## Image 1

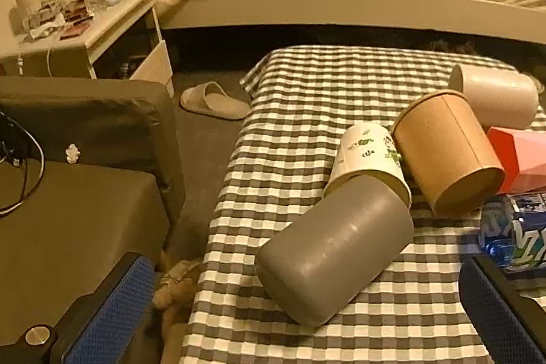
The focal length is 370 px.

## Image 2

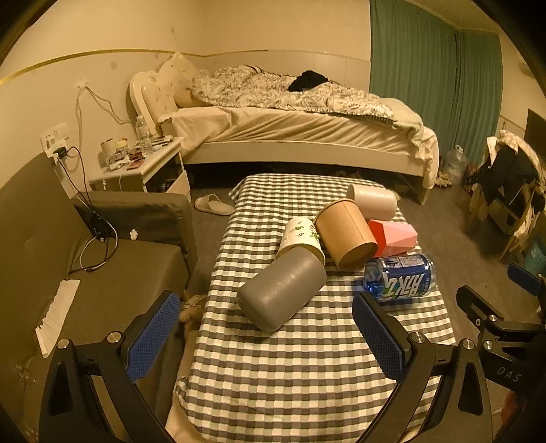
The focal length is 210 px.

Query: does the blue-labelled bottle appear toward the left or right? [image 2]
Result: right
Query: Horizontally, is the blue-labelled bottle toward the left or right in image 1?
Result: right
